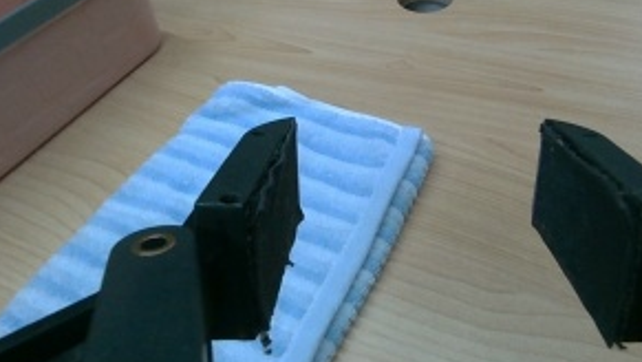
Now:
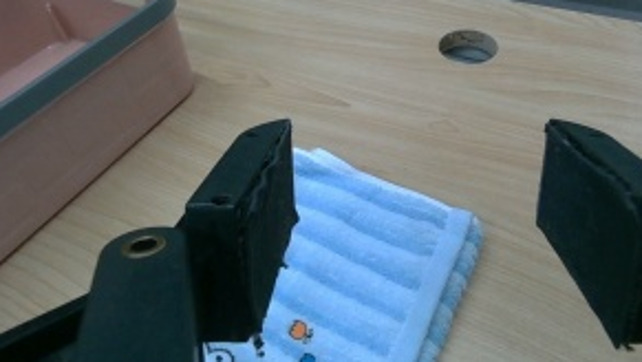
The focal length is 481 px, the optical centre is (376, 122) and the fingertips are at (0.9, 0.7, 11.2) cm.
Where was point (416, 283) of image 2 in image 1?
[368, 191]
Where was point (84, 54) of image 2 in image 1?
out of view
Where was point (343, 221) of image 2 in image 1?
[301, 144]
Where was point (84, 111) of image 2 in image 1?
[51, 55]
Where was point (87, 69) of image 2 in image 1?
[50, 13]
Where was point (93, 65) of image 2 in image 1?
[57, 9]
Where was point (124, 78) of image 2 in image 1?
[89, 26]
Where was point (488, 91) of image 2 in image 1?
[443, 34]
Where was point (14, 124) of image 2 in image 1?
out of view
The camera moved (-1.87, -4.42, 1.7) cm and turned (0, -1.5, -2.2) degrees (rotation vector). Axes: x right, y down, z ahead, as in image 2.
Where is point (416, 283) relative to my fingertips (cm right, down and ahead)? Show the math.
Match in image 1: (368, 191)
Lens distortion: small
Corrected for the turn = (368, 191) rotated by (0, 1.5, 2.2) degrees = (378, 191)
Shift in y = 191 - 283 = -92 px
Pixels from centre = 191 - 122 = 69 px
Depth = (focal length * move down - pixels from centre * move ahead) / shift = (481 * (-4.42) - 69 * 1.7) / (-92) = (-2126.02 - 117.3) / (-92) = -2243.32 / (-92) = 24.4 cm
Right of the camera = (x - centre x) * depth / focal length = (416 - 376) * 24.4 / 481 = 2.0 cm
Down from the camera = (y - centre y) * depth / focal length = (283 - 122) * 24.4 / 481 = 8.2 cm
From the fingertips = (right, down, depth) - fingertips = (2.0, 8.2, 24.4) - (0.9, 0.7, 11.2) = (1.1, 7.5, 13.2) cm
Between the fingers? no
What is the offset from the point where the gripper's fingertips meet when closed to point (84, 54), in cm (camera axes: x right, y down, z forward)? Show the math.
Match in image 1: out of view, so can't triangulate
Depth by eye ~ 27.9 cm
Right of the camera ~ -17.1 cm
Down from the camera ~ -4.0 cm
From the fingertips = (right, down, depth) - fingertips = (-17.1, -4.0, 27.9) - (0.9, 0.7, 11.2) = (-18.0, -4.7, 16.7) cm
Between the fingers? no
